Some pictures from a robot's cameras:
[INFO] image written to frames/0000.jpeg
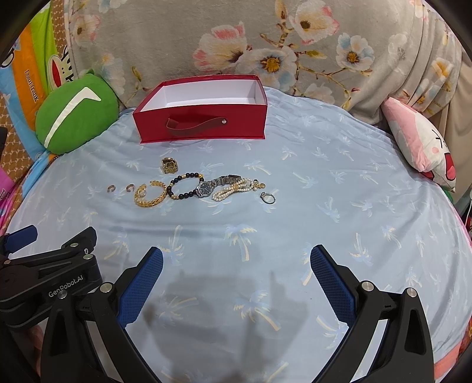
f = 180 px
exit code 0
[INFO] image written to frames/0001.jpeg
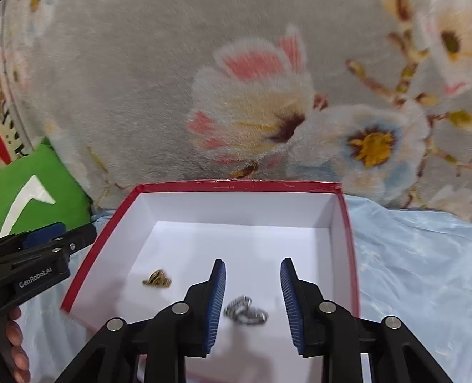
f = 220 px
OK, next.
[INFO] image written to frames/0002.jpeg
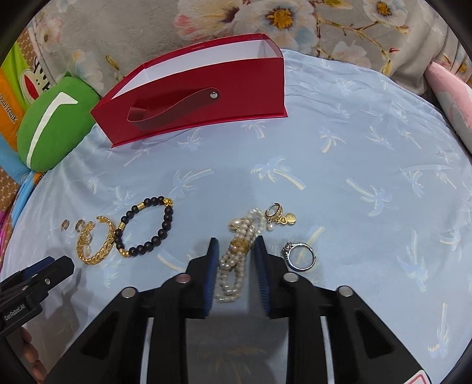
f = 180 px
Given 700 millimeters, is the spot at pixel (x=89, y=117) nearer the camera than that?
Yes.
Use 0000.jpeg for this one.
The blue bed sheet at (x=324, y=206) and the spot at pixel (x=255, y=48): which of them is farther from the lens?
spot at pixel (x=255, y=48)
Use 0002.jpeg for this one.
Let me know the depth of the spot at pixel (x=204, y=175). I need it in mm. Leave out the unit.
186
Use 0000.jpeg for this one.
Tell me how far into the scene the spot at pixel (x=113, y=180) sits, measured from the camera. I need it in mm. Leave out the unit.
318
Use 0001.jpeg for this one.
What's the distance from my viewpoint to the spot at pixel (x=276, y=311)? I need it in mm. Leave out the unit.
240
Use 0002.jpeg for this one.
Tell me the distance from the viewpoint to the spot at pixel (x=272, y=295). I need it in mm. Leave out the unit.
70
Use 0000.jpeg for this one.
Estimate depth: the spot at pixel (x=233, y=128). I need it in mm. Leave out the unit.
411
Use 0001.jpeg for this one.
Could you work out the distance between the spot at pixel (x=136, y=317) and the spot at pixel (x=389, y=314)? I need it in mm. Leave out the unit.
351
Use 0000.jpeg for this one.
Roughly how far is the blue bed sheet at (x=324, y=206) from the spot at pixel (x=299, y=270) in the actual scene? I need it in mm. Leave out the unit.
127
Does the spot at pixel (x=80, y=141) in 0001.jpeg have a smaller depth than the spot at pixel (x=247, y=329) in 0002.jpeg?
No.
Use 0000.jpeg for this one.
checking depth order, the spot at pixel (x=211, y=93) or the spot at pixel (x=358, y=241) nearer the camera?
spot at pixel (x=358, y=241)
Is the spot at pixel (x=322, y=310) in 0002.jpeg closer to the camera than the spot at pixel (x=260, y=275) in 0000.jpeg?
Yes.
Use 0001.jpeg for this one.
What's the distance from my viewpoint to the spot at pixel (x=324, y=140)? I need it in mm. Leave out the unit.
278
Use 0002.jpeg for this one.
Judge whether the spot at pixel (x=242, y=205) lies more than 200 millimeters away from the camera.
No.
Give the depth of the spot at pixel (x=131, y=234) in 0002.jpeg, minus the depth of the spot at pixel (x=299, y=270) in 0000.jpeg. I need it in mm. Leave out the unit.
-54
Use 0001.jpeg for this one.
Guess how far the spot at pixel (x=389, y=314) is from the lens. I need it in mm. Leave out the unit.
199
